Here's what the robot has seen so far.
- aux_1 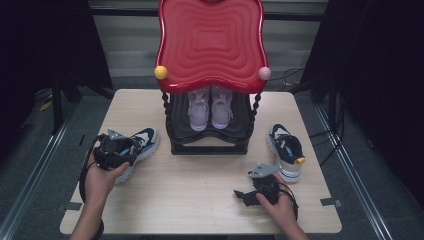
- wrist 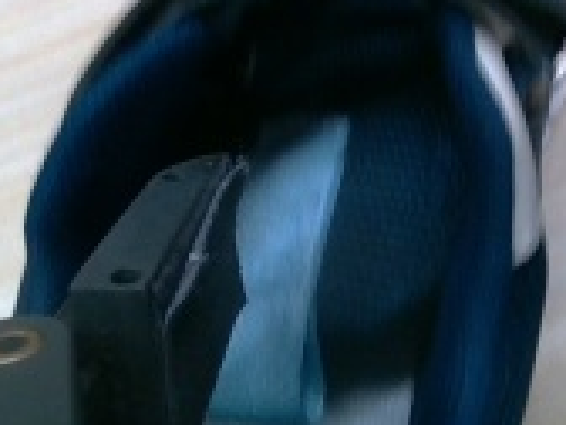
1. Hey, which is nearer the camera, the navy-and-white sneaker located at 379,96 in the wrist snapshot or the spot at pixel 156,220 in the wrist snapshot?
When the navy-and-white sneaker located at 379,96 in the wrist snapshot and the spot at pixel 156,220 in the wrist snapshot are compared by distance to the camera, the closer is the spot at pixel 156,220 in the wrist snapshot.
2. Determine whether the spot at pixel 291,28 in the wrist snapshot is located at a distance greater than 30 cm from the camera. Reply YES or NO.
NO
